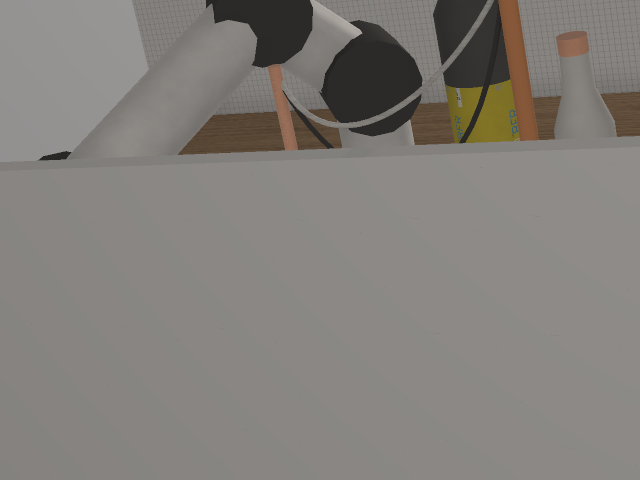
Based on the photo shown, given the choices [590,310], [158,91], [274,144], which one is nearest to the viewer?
[590,310]

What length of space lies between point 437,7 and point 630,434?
76.1 cm

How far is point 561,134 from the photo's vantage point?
1519 mm

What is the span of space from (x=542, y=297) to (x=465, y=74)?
2.288ft

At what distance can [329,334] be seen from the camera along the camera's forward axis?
3.593 ft

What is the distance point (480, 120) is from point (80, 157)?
1.431 ft

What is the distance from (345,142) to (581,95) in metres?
0.343

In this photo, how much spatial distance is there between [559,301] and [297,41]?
28.91 inches

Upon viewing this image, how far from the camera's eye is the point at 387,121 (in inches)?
67.47

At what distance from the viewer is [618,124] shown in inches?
77.05

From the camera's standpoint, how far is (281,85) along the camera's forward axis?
1.444 m

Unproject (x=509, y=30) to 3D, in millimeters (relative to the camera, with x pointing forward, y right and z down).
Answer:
(1281, 157, -173)

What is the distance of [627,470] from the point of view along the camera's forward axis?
1.034m

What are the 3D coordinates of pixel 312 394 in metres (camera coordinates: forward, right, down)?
(1.123, -0.005, 0.112)

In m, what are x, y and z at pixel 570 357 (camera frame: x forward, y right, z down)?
(1.018, 0.165, 0.077)

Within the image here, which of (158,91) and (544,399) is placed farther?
(158,91)

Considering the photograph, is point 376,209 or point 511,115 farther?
point 511,115

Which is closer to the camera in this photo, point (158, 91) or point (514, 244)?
point (514, 244)

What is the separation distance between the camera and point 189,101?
161.4 centimetres

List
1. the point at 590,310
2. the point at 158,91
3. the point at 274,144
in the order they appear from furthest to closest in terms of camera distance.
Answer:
the point at 274,144
the point at 158,91
the point at 590,310

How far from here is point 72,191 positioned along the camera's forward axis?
1144 mm

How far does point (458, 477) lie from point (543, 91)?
111.5 cm

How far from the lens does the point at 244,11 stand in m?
1.651
